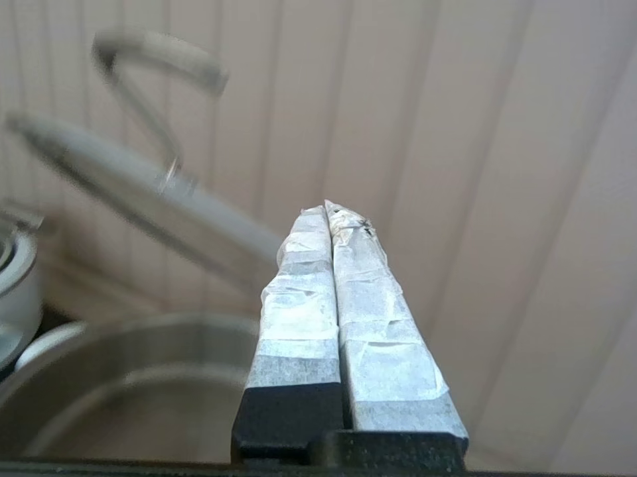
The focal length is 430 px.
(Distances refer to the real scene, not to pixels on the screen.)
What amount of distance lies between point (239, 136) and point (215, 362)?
266mm

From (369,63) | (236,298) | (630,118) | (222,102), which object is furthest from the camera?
(236,298)

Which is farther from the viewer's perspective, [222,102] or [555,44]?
[222,102]

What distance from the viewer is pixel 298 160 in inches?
18.67

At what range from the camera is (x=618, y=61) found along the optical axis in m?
0.331

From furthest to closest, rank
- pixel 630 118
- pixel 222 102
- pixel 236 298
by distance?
1. pixel 236 298
2. pixel 222 102
3. pixel 630 118

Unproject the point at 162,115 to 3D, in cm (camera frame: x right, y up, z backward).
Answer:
(-20.1, 15.8, -53.8)

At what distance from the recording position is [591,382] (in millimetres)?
403

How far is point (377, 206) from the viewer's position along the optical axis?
451mm

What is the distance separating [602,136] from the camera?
1.141ft

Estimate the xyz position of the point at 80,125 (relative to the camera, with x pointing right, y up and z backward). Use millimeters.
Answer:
(-351, 166, -609)

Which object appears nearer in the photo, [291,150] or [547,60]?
[547,60]

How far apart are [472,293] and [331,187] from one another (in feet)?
0.590

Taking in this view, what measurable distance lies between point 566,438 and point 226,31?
0.546 m

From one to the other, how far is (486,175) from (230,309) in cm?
37.1

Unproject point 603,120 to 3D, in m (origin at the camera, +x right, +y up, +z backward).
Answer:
(0.222, 0.092, -0.345)

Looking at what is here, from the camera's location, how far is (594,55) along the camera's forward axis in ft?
1.102

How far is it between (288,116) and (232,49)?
0.098m

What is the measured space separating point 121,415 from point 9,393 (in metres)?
0.114

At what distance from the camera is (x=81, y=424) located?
1.378 ft

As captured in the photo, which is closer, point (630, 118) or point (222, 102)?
point (630, 118)

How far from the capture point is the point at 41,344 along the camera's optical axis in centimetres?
42.5

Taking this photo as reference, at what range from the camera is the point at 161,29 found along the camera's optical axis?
499 mm
